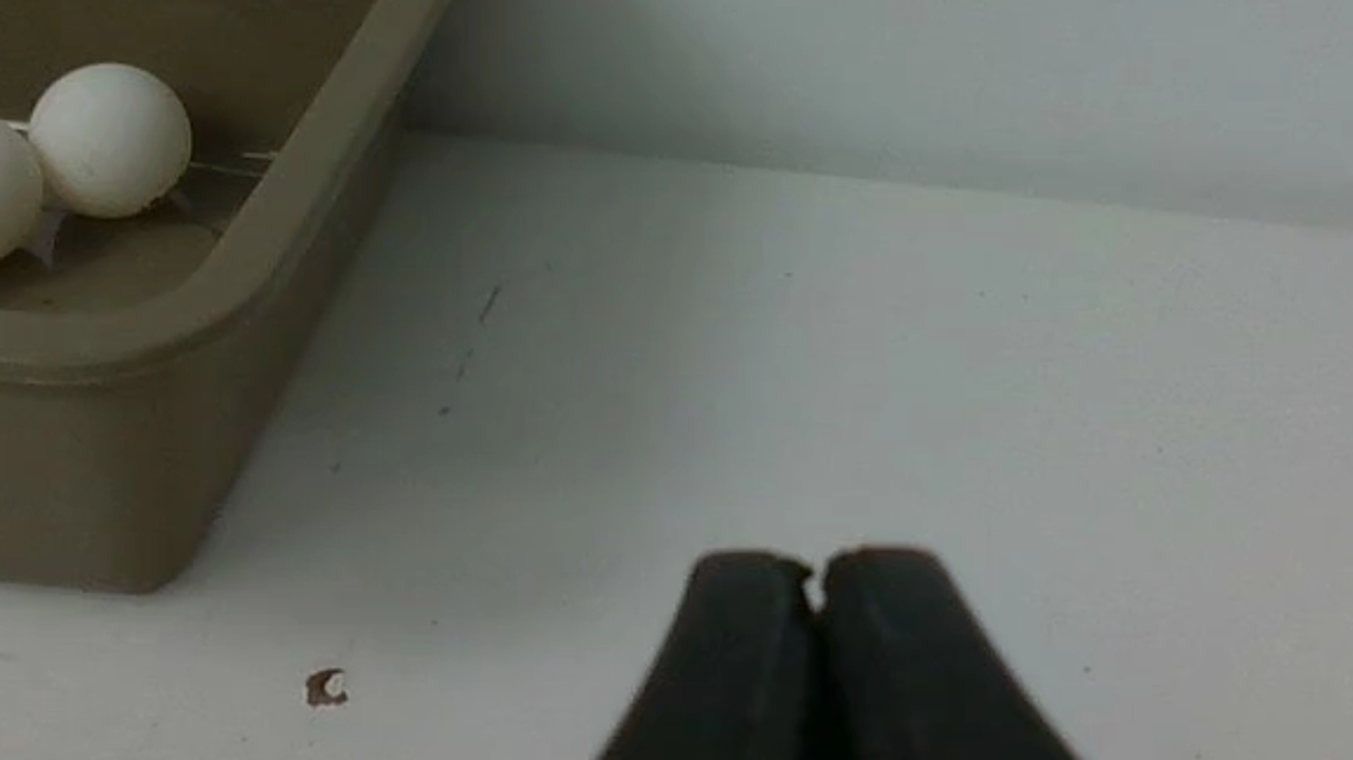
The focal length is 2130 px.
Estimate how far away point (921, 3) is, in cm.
56.9
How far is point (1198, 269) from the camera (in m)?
0.564
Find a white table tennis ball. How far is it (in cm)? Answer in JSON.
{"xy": [109, 123], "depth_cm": 54.2}
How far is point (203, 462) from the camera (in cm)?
43.8
